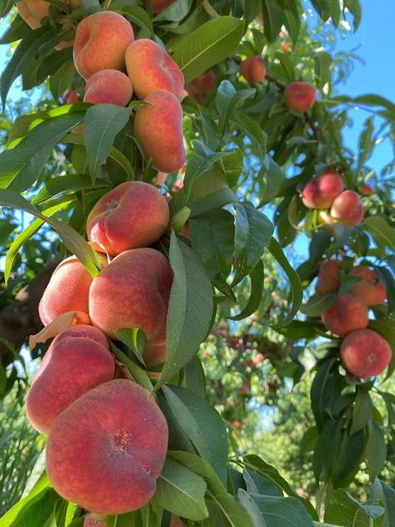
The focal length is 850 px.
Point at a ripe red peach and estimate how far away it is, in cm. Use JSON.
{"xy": [108, 448], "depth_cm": 44.3}
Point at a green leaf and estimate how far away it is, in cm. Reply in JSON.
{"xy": [186, 307], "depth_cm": 49.2}
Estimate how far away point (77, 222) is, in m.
0.695
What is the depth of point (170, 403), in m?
0.493
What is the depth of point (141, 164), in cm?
66.8
